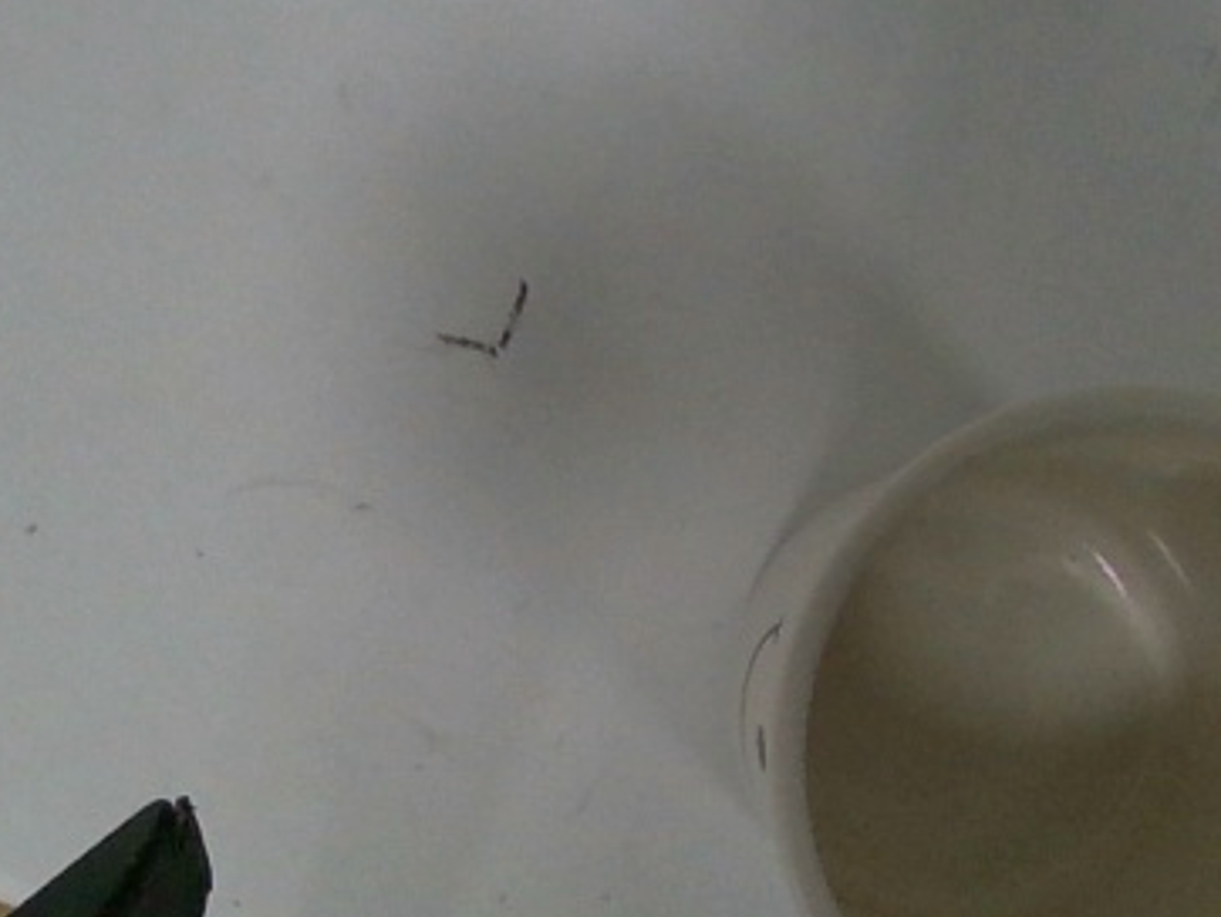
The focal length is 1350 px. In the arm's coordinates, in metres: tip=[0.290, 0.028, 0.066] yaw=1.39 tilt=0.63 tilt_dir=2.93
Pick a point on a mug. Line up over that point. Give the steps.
Mug: pixel (1141, 750)
Where the gripper would land: (616, 729)
Error right in the picture: about 0.097 m
Error up in the picture: about -0.002 m
Picture right, in the arm's axes = (cos(yaw), sin(yaw)) = (cos(1.39), sin(1.39)) = (0.180, 0.984)
Picture up, in the arm's axes = (-sin(yaw), cos(yaw)) = (-0.984, 0.180)
Move = error right * picture right + error up * picture up = 0.097 * (0.180, 0.984) + (-0.002) * (-0.984, 0.180) = (0.019, 0.095) m
Target = tip + move = (0.290, 0.028) + (0.019, 0.095) = (0.309, 0.123) m
Distance to move = sqrt(0.019^2 + 0.095^2) = 0.097 m
Lined up already (within 0.02 m)? 0.097 >= 0.02, so no
